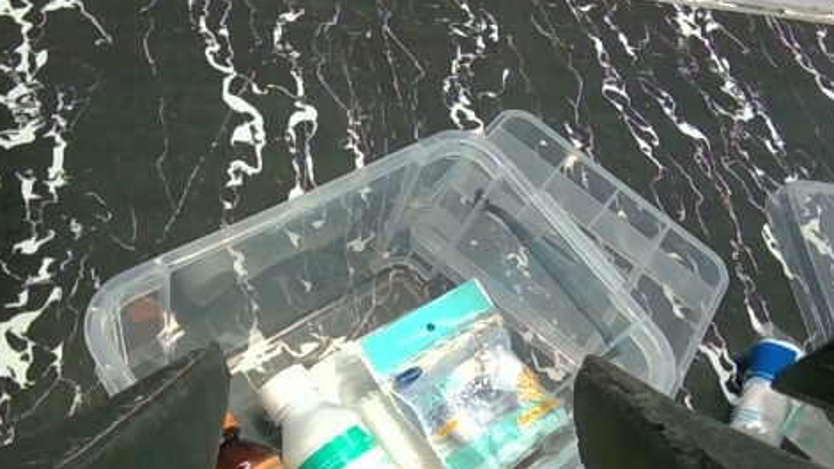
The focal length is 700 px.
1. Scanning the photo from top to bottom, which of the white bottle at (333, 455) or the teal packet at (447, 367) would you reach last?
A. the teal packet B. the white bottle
B
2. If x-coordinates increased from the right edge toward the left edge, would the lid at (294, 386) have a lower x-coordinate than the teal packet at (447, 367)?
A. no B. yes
A
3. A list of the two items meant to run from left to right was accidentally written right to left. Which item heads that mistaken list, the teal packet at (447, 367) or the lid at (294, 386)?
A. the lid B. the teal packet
B
